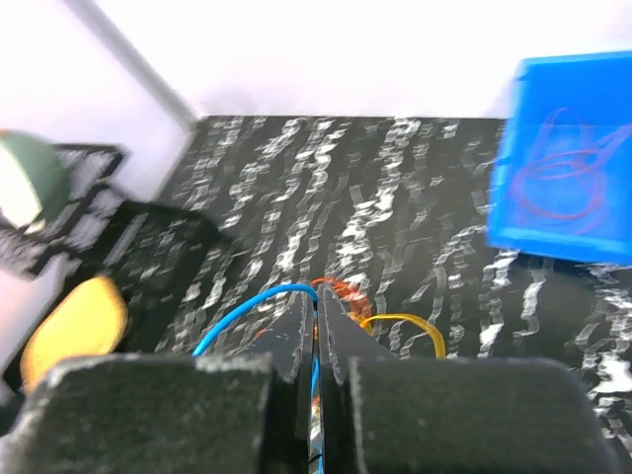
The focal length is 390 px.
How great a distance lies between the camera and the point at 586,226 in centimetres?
47.5

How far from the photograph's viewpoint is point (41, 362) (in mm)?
665

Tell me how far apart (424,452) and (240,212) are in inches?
28.23

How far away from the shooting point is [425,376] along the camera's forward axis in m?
0.034

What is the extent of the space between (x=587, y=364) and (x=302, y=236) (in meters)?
0.417

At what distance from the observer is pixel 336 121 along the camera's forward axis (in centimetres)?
74.7

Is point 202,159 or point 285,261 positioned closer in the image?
point 285,261

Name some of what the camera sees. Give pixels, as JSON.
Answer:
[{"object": "blue cable", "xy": [247, 304]}]

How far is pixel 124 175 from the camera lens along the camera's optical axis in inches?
32.63

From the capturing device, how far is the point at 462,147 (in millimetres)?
608

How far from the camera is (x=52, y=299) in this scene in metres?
0.737

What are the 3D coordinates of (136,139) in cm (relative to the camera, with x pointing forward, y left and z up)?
(85.8, 40.9, 22.7)

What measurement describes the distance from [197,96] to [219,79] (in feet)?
0.368

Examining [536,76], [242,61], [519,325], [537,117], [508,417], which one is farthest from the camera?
[242,61]

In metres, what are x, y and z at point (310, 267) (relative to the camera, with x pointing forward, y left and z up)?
(0.609, 0.015, -0.041)

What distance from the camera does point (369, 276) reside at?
56.1 centimetres

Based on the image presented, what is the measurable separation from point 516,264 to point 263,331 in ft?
1.563

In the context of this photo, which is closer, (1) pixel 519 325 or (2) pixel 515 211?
(1) pixel 519 325
